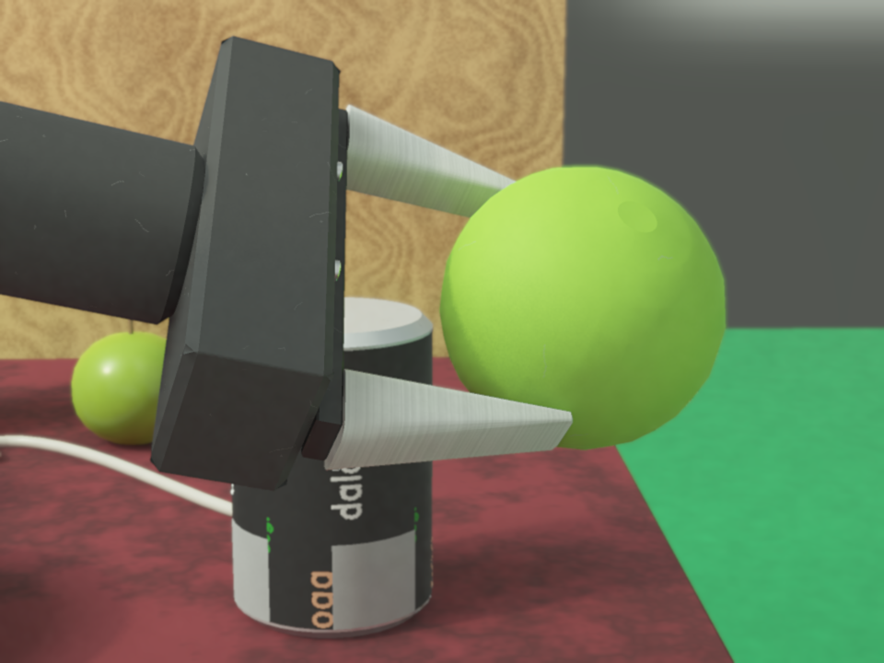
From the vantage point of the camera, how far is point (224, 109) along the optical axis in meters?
0.334

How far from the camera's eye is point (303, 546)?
0.477 metres

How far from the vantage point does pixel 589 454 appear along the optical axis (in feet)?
2.303

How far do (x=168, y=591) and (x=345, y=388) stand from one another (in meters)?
0.251

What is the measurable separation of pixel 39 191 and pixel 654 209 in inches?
5.69

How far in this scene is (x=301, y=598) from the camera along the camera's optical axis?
481 millimetres

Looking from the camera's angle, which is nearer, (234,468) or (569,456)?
(234,468)

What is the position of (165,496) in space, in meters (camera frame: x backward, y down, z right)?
(-0.635, 0.076, -0.127)

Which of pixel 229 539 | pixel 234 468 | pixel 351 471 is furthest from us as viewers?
pixel 229 539

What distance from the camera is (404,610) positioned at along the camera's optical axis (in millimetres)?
494

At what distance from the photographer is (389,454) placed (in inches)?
12.30

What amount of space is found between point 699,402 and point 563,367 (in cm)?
389.1

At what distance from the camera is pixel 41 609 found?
511 mm

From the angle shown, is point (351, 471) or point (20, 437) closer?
point (351, 471)

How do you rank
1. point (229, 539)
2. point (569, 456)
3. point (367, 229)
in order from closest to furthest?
point (229, 539) → point (569, 456) → point (367, 229)

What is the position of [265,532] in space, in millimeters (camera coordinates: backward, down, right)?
(-482, 70, -62)

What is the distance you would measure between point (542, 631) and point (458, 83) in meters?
0.594

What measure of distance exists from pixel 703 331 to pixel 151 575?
0.291 meters

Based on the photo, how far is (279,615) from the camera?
0.485 m

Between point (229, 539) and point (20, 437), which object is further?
point (20, 437)

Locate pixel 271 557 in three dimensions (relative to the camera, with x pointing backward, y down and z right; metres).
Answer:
(-0.482, 0.079, -0.060)

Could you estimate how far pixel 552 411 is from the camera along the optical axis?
1.072 ft

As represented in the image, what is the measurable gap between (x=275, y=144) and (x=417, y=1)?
2.278ft
